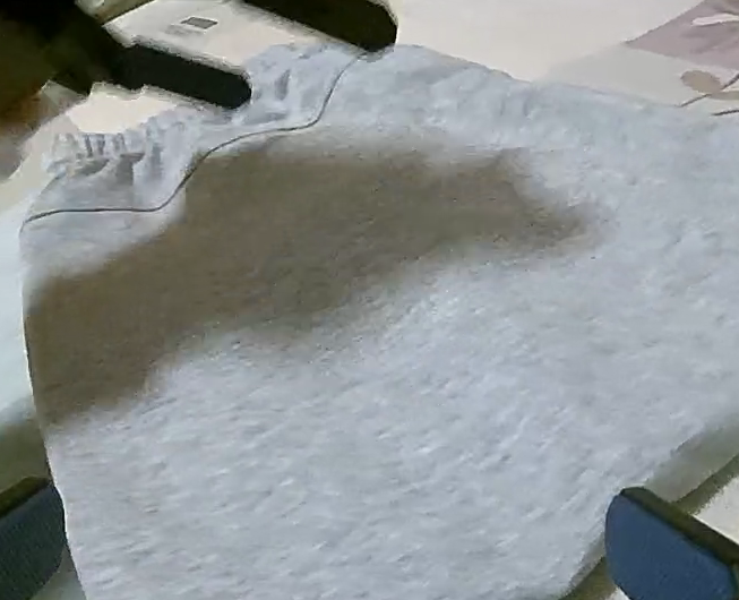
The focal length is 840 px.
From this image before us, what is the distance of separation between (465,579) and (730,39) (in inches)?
12.95

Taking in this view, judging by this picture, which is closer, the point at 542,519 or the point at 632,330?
the point at 542,519

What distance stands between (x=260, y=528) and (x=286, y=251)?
0.122 meters

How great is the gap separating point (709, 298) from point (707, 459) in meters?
0.054

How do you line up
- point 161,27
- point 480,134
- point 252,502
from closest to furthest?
point 252,502, point 480,134, point 161,27

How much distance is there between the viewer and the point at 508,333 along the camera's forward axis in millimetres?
240

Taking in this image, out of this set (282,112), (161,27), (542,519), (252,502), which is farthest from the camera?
(161,27)

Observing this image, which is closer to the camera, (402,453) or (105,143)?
(402,453)

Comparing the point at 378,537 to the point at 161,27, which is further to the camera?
the point at 161,27

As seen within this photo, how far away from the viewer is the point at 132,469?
0.772ft

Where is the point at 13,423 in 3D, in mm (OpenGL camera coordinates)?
(-143, -50, -314)

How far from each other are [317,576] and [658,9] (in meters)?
0.388

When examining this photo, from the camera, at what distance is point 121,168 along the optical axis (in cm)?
39.1

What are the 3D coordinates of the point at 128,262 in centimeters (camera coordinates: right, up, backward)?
(-9.6, 1.5, -32.6)

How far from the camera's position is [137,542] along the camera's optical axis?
0.705ft

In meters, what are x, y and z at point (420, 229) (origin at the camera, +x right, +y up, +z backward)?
(0.018, 0.025, -0.292)

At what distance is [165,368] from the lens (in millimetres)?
267

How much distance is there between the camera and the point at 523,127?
1.076 ft

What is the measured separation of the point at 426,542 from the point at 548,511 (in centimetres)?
3.0

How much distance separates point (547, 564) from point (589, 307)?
3.39 inches

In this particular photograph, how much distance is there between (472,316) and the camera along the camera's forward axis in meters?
0.249

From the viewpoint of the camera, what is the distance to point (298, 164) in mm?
354

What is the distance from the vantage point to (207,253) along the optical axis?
316 millimetres
